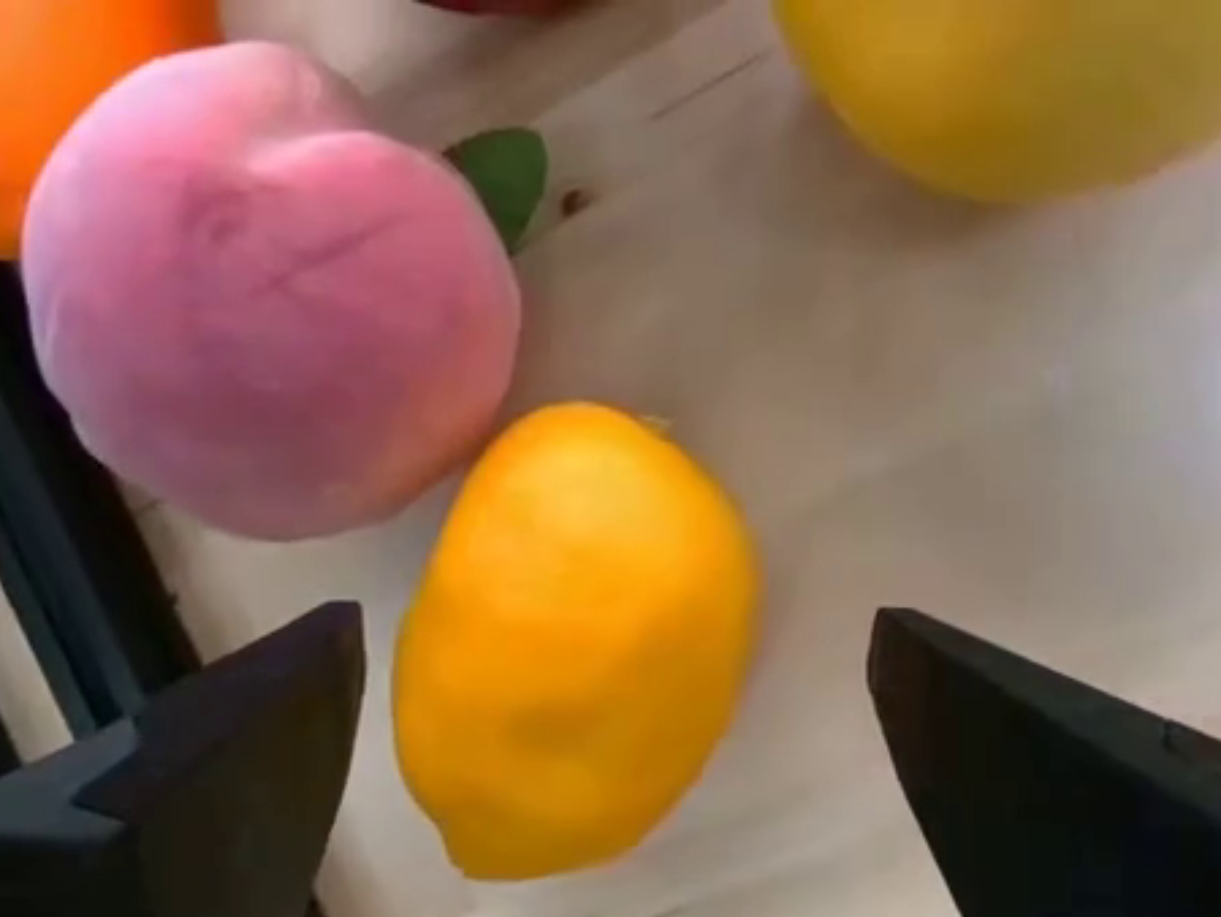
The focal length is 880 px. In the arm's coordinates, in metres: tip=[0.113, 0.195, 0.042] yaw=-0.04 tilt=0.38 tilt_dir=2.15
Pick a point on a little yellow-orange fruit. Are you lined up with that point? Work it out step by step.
Little yellow-orange fruit: at (573, 630)
Spot straight below the gripper: (657, 619)
Offset right in the image ~ -0.012 m
Offset up in the image ~ -0.001 m
Image right, in the arm's axes = (cos(yaw), sin(yaw)) = (cos(-0.04), sin(-0.04)) = (0.999, -0.040)
Image up, in the arm's axes = (-sin(yaw), cos(yaw)) = (0.040, 0.999)
Move = offset right * image right + offset up * image up = -0.012 * (0.999, -0.040) + (-0.001) * (0.040, 0.999) = (-0.012, -0.001) m
Goal = tip + move = (0.113, 0.195) + (-0.012, -0.001) = (0.101, 0.194) m
Length of the move = sqrt((-0.012)**2 + (-0.001)**2) = 0.012 m
Lined up (within 0.02 m)? 0.012 < 0.02, so yes
